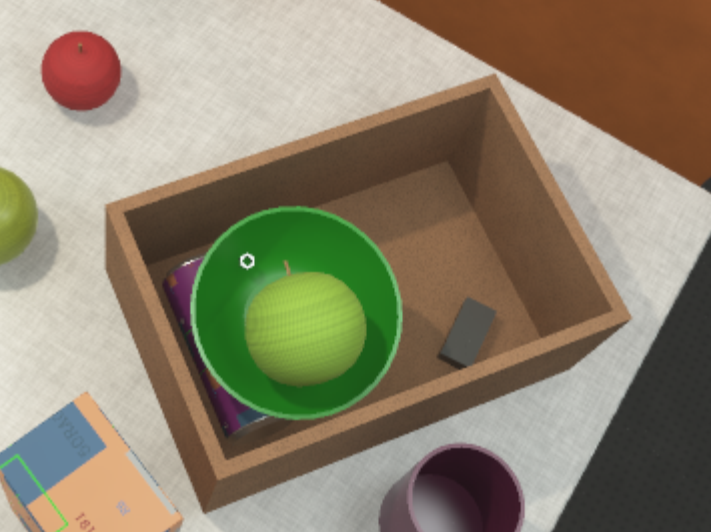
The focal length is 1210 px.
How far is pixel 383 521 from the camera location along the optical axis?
86.1 cm

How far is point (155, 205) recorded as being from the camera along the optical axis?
31.90 inches

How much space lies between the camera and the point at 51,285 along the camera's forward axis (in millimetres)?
893

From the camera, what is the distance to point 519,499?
0.809 metres

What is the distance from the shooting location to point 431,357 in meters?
0.927

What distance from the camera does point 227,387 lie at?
798 mm

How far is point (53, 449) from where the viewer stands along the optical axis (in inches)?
27.06

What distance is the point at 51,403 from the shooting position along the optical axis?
2.823 ft

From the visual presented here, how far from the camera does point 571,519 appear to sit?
1.800 meters
